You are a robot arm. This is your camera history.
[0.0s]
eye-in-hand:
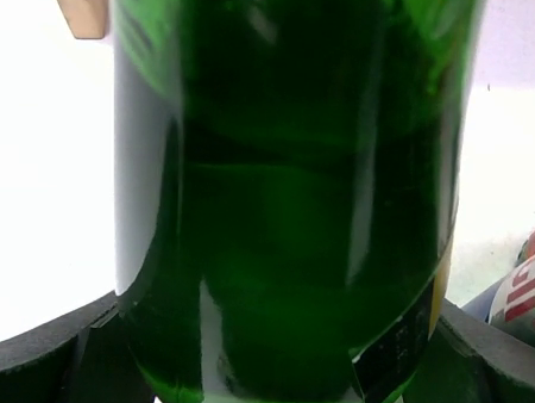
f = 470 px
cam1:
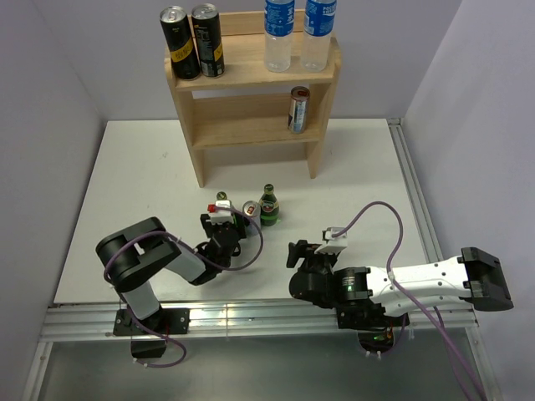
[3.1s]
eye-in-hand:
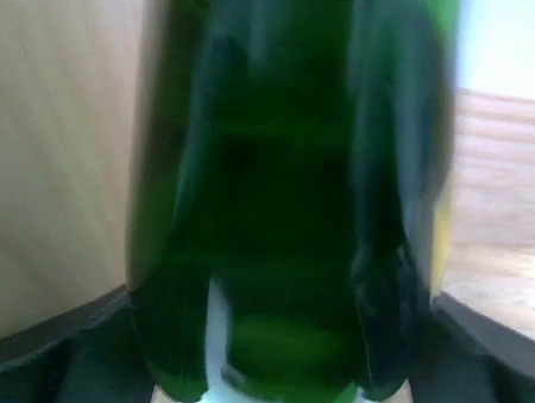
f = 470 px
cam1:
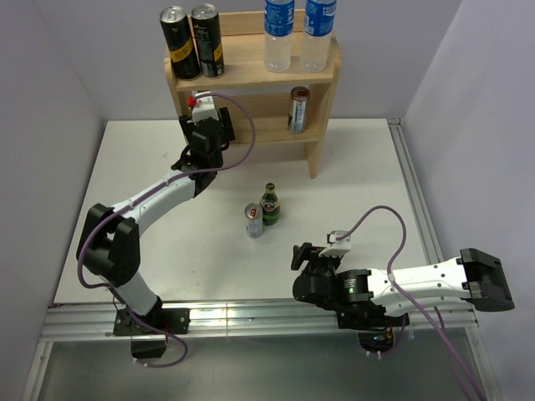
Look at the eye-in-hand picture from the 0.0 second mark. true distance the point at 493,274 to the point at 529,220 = 3.4 centimeters
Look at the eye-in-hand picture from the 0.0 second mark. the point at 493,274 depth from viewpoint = 18.6 centimeters
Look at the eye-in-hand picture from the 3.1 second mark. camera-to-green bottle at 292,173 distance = 9.6 centimeters
